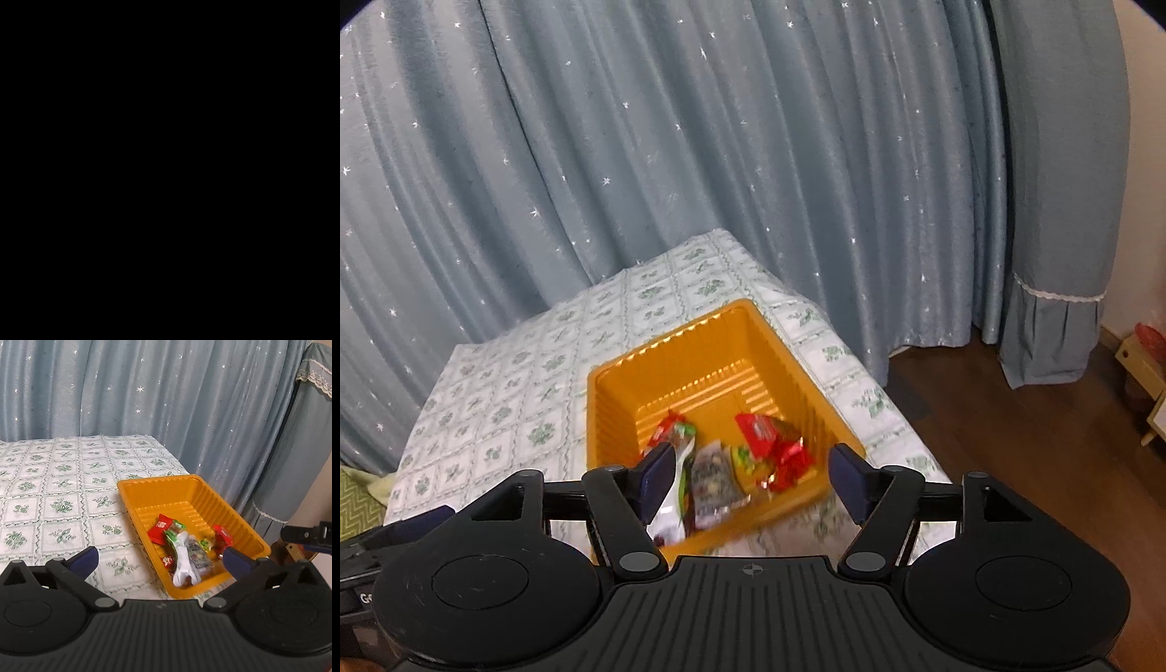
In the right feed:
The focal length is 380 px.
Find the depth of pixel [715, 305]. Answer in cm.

It's about 58.4 centimeters away.

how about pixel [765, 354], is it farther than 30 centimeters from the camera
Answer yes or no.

Yes

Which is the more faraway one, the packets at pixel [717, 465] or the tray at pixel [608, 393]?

The tray is further.

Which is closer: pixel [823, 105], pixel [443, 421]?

Pixel [443, 421] is closer to the camera.

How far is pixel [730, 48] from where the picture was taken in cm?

The camera is 68.4 centimeters from pixel [730, 48].

